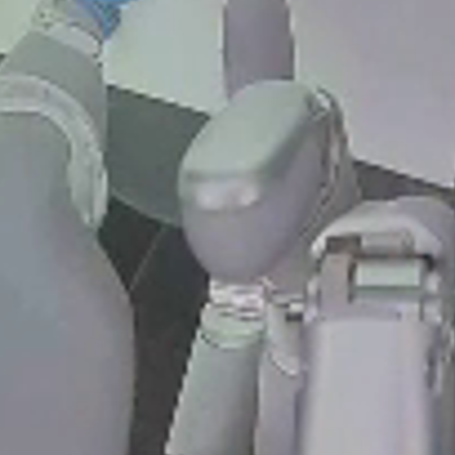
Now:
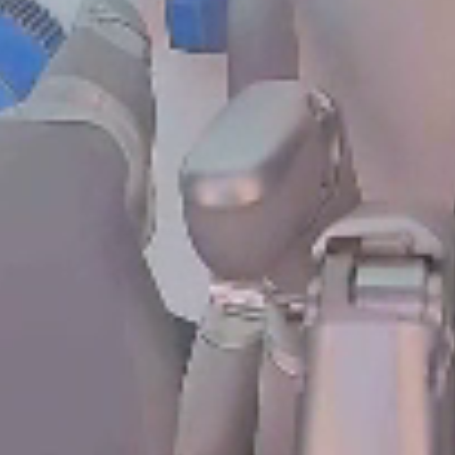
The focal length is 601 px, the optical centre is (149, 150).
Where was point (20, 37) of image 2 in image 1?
out of view
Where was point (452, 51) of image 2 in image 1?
out of view
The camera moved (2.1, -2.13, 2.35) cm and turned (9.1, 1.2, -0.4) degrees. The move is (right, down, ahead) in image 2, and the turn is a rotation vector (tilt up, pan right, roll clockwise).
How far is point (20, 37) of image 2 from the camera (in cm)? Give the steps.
Same point in image 1: out of view, so can't triangulate
Depth ≈ 18.7 cm
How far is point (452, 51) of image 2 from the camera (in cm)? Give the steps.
Same point in image 1: out of view, so can't triangulate
Depth ≈ 12.5 cm
